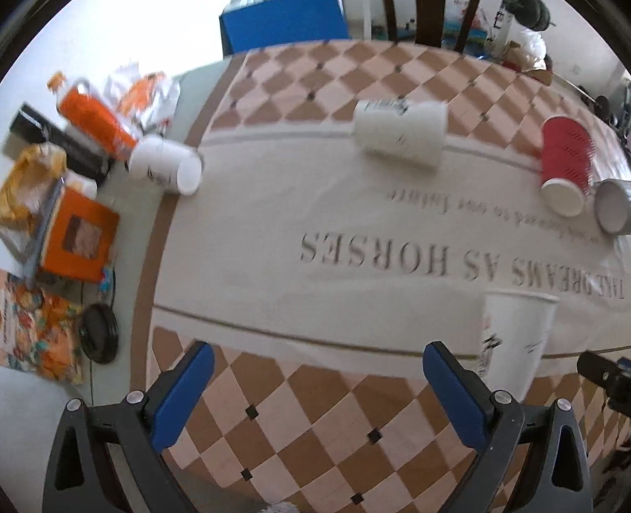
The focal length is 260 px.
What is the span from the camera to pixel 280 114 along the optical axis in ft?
0.995

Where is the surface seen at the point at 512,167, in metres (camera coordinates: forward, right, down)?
(0.233, 0.244, -0.114)

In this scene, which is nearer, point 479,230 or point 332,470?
point 332,470

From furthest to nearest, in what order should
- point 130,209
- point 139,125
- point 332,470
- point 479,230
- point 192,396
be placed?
1. point 139,125
2. point 130,209
3. point 479,230
4. point 332,470
5. point 192,396

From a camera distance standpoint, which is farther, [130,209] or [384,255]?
[130,209]

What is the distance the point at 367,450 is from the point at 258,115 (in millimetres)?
419

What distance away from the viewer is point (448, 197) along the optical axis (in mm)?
237

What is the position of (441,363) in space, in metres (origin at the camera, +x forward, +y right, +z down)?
(0.090, 0.053, 0.044)

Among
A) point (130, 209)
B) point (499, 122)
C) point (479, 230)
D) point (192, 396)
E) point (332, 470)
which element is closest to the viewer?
point (192, 396)

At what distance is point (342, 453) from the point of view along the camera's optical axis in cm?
18.9

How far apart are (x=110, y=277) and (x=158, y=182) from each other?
0.168 meters

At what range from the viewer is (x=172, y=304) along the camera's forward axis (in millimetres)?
258

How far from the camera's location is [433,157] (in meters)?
0.210

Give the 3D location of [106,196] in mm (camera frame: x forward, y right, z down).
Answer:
(342, -384, -117)

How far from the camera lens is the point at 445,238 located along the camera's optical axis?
227mm

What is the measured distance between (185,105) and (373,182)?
37.0cm

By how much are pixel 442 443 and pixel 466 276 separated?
168mm

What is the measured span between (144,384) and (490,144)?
535 millimetres

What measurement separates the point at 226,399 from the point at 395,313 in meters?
0.190

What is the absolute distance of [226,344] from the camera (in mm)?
236

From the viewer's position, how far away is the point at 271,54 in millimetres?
357

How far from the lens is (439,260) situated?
223 millimetres

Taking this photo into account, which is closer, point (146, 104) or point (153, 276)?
point (153, 276)
